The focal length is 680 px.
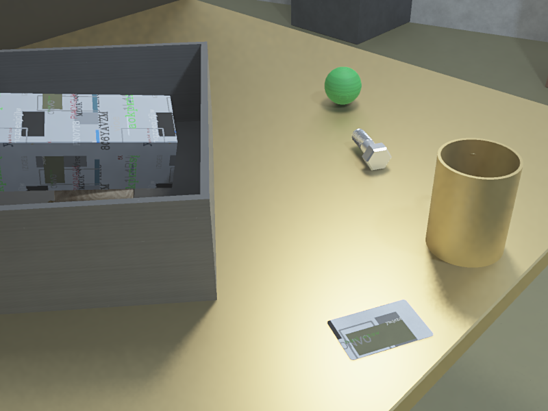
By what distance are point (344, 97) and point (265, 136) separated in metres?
0.146

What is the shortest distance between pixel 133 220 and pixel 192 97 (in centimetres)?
39.9

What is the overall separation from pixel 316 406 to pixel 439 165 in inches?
10.76

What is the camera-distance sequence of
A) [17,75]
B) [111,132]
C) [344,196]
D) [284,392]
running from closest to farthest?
[284,392], [111,132], [344,196], [17,75]

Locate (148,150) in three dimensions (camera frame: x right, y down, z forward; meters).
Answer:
(-0.133, -0.058, 0.717)

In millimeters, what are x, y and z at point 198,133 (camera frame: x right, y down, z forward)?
(-107, -103, 960)

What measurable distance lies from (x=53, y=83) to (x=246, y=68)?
349 millimetres

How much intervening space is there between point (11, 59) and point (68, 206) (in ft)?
1.366

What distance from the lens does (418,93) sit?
3.515 feet

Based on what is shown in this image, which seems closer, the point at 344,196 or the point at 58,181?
the point at 58,181

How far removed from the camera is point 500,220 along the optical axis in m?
0.681

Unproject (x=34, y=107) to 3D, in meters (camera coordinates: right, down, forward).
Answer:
(-0.251, -0.103, 0.709)

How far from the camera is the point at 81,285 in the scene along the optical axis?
0.645 metres

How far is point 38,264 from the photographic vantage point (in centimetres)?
62.7

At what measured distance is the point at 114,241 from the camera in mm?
620

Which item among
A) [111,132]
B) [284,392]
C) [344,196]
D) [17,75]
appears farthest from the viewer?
[17,75]

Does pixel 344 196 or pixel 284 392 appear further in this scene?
pixel 344 196

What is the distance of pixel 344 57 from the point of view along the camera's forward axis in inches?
47.35

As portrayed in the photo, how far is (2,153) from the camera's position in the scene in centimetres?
67.9

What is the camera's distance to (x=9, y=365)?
60.1 centimetres

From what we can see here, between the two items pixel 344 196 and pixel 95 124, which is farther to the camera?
pixel 344 196

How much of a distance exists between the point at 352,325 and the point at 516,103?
1.862 ft

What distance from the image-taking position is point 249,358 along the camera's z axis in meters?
0.605
